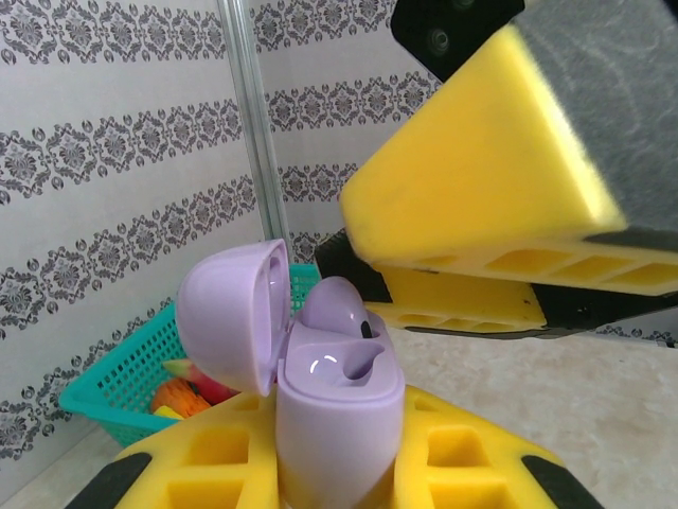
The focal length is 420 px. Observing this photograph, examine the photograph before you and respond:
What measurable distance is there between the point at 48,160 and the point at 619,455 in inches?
27.10

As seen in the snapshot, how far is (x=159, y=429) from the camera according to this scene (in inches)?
14.85

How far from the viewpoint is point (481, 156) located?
0.061 metres

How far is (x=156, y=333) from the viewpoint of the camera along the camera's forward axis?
0.568 metres

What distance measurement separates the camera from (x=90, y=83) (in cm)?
51.3

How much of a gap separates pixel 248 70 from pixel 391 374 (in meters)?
0.761

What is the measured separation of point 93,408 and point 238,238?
413 millimetres

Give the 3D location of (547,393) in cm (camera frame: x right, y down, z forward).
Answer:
(25.8, 16.3, 49.5)

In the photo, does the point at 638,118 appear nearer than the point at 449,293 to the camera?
Yes

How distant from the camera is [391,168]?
0.228ft

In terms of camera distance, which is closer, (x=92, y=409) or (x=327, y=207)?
(x=92, y=409)

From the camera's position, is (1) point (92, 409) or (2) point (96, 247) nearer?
(1) point (92, 409)

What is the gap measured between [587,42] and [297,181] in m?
0.751

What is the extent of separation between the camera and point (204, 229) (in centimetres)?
70.1

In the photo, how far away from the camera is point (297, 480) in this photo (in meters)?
0.063

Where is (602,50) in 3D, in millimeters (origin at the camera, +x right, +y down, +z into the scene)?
(39, -30, 60)

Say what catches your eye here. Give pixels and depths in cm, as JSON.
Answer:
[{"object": "lavender charging case", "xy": [339, 414], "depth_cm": 5.7}]

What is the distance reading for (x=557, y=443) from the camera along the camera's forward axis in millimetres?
429
